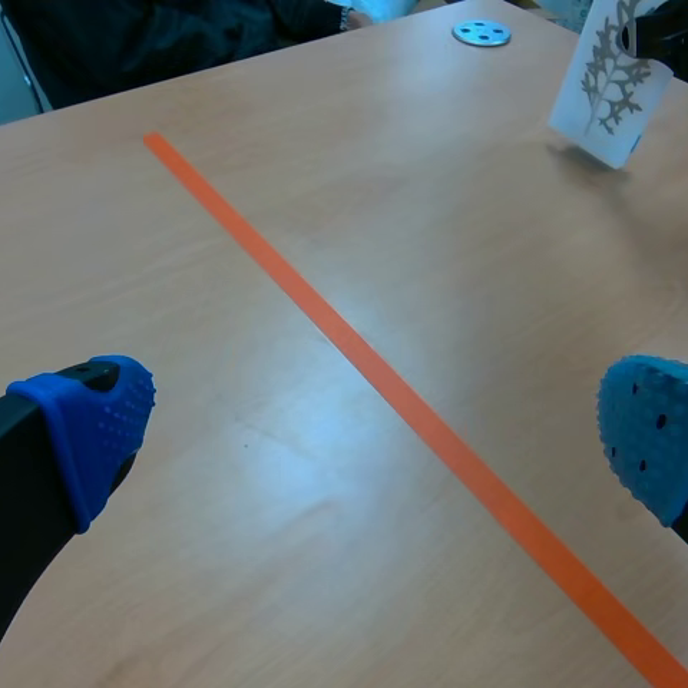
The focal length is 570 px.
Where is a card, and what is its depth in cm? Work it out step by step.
Pixel: (607, 79)
Edges: (572, 59), (663, 93)
Span in pixels = √((663 - 572)² + (93 - 59)²) = 97 px
Real span ≈ 8.7 cm
Distance = focal length · real span / span in pixels = 570 · 8.7 / 97 = 51.1 cm
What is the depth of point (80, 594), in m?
0.284
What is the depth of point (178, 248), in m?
0.435
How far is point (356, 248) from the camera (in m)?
0.442
